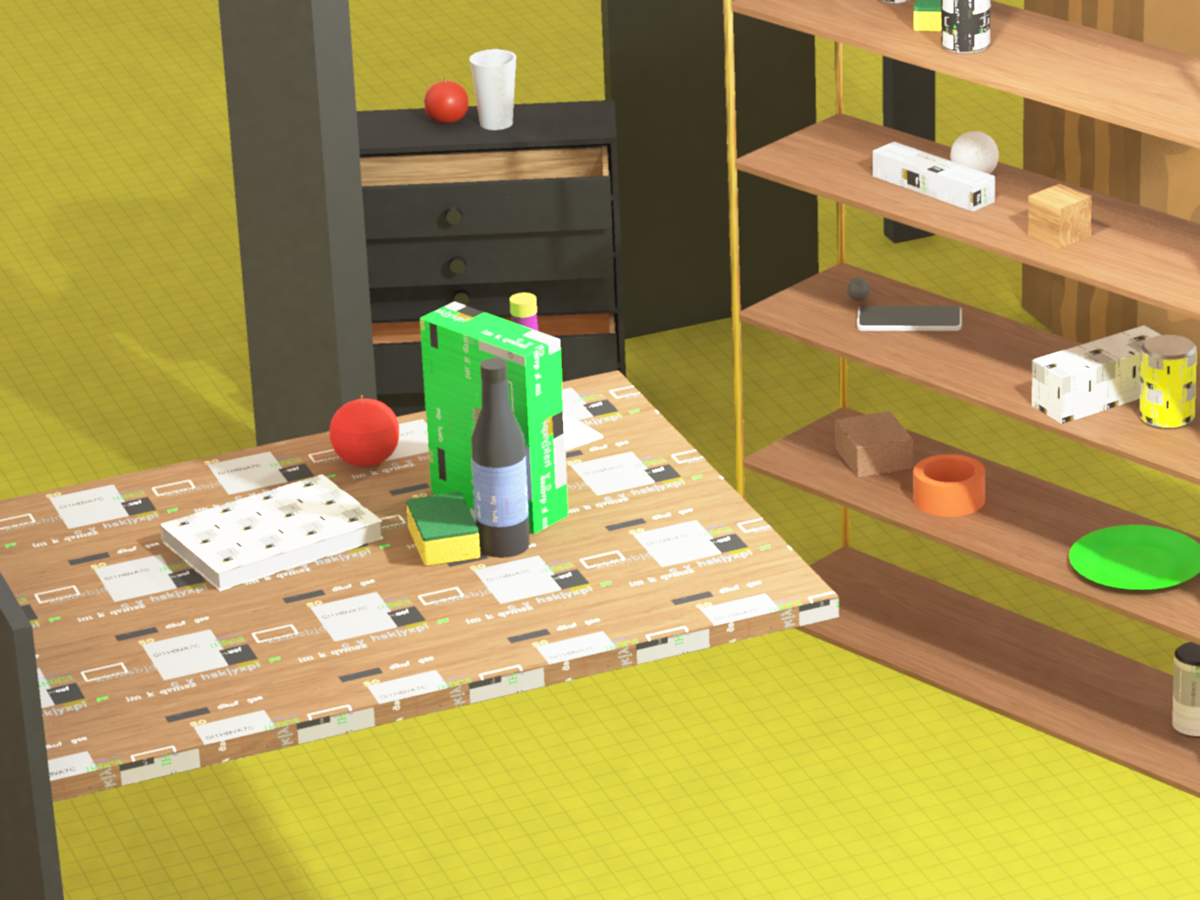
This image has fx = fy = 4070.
Please work out how wide the sponge at x=443, y=528 is. I need it in meters. Answer: 0.07 m
Could you tell me the width of the bottle at x=499, y=468? I need it in meters. Answer: 0.06 m
please estimate depth for the bottle at x=499, y=468
I need it in meters. Answer: 4.58 m
